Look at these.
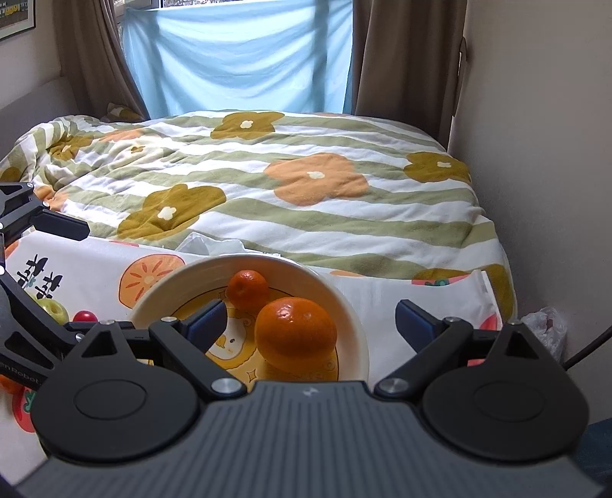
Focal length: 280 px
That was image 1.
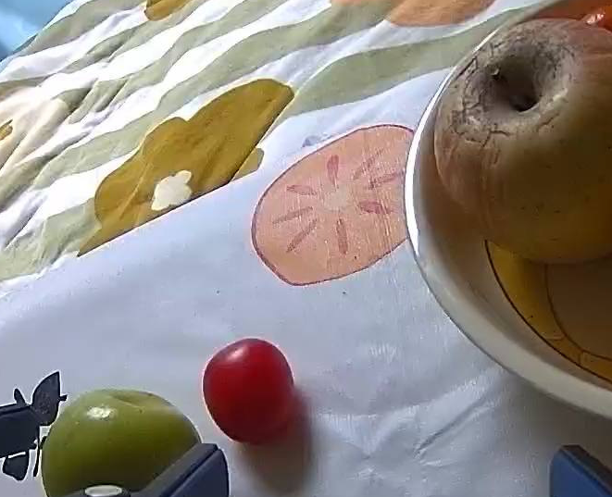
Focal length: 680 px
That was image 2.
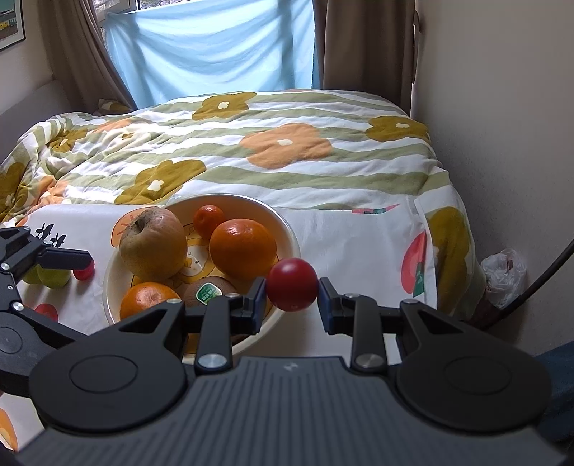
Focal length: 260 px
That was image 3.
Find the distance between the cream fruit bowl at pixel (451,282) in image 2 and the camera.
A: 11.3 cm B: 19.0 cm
B
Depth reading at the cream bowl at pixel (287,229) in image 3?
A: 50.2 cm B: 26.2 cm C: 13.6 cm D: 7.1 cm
B
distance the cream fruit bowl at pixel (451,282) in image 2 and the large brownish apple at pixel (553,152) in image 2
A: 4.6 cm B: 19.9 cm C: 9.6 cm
A
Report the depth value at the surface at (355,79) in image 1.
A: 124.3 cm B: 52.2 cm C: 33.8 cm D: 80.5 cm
A
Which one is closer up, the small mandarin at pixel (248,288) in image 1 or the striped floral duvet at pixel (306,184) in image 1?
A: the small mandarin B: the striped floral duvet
A
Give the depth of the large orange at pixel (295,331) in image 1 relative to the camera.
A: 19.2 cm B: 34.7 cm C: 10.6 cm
A
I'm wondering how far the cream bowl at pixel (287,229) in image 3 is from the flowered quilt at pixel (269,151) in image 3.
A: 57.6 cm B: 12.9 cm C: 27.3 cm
A
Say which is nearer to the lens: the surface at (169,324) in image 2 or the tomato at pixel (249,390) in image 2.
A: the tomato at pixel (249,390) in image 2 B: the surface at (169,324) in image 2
A
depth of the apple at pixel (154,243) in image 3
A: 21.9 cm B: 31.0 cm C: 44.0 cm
A
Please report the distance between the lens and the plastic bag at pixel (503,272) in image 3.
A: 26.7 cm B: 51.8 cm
B
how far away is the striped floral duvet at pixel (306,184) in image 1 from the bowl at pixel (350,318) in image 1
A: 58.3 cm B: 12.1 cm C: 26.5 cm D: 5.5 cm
A
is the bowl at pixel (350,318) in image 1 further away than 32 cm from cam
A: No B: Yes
A
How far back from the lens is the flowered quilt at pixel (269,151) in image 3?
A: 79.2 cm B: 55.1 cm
A
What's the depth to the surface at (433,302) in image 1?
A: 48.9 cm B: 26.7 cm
B
